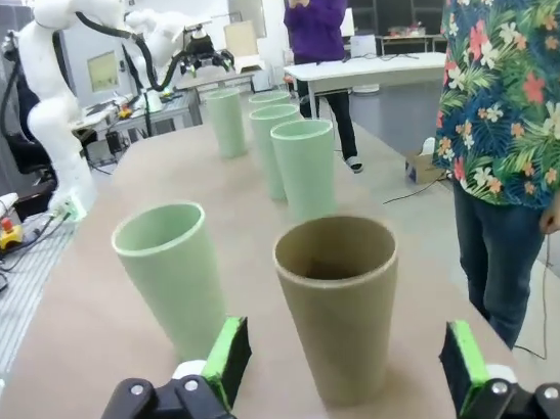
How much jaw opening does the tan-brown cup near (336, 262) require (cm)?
7.1 centimeters or so.
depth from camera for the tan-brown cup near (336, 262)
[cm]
29.5 centimeters or so.
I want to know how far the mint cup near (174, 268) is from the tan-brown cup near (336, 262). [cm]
That's roughly 13.3 centimeters.
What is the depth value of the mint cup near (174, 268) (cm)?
Looks like 28.0 centimeters.
